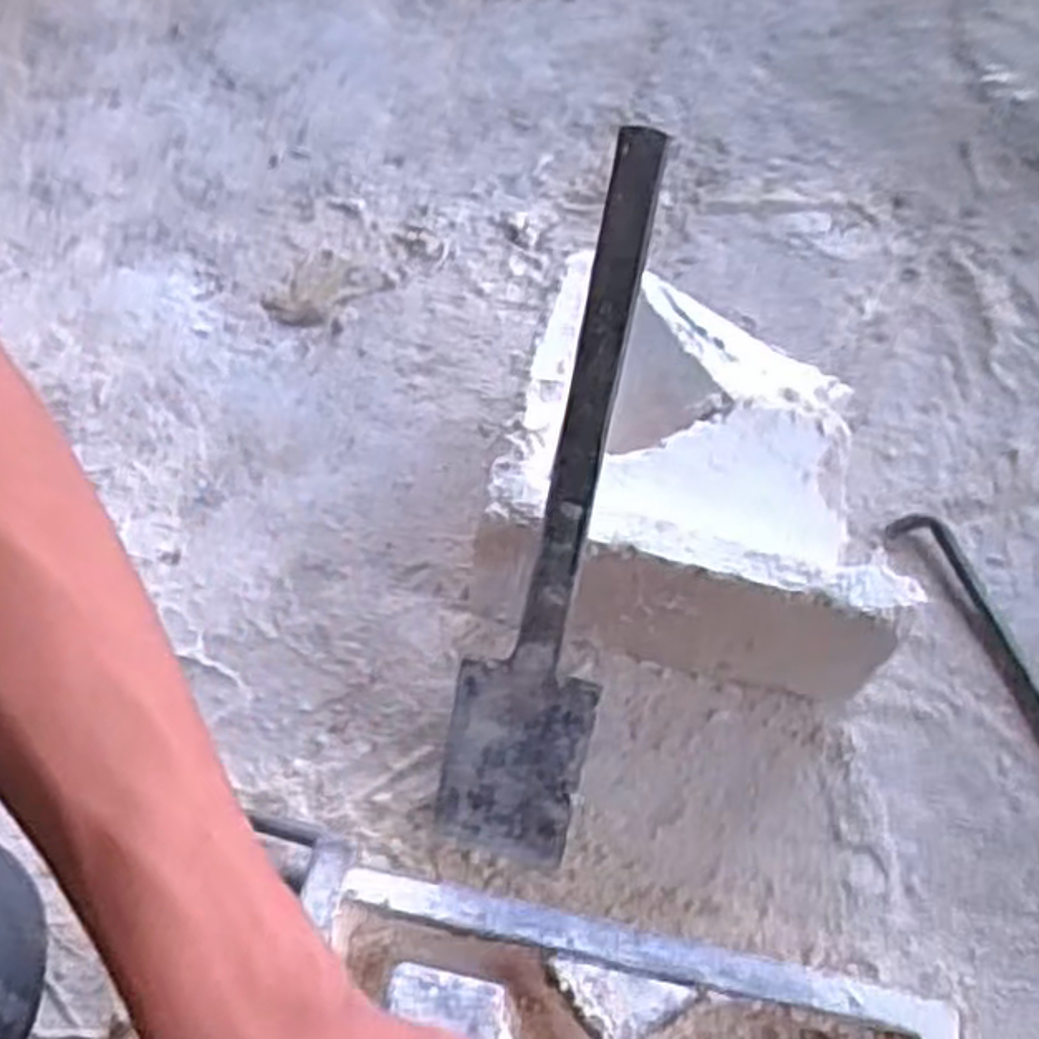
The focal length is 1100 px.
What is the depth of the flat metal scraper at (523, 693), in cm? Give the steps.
Opposite edges: (659, 128), (490, 849)
Actual size ≈ 31.6 cm
Size in pixels = √((659 − 490)² + (849 − 128)²) = 741 px
Distance from the camera = focal length × actual size / size in pixels = 1100 × 31.6 / 741 = 46.9 cm
